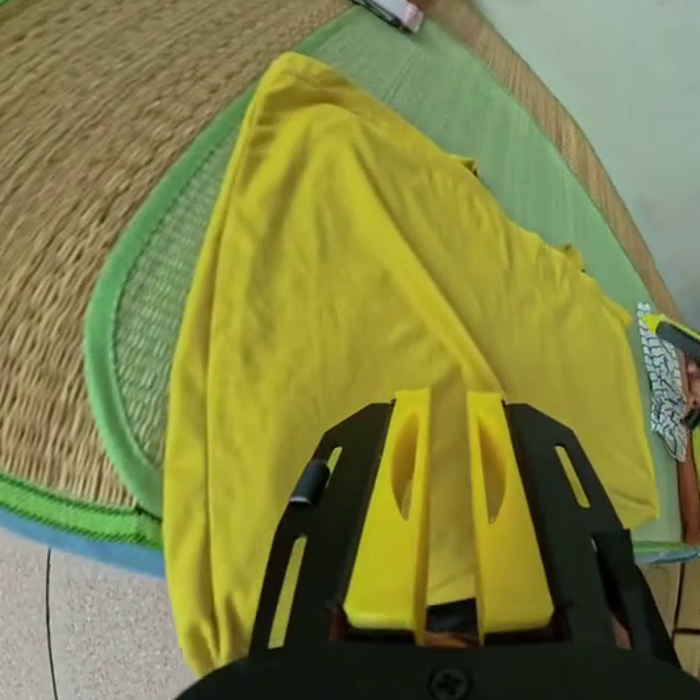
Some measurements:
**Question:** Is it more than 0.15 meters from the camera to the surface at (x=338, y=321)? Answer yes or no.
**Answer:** yes

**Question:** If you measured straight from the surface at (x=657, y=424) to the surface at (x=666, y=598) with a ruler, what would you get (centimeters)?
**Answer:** 136.8 centimeters

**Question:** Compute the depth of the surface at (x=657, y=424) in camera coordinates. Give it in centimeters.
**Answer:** 64.7 centimeters

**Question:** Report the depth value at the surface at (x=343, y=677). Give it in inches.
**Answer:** 1.7 inches

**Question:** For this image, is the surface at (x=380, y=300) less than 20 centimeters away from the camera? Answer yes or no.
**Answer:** no

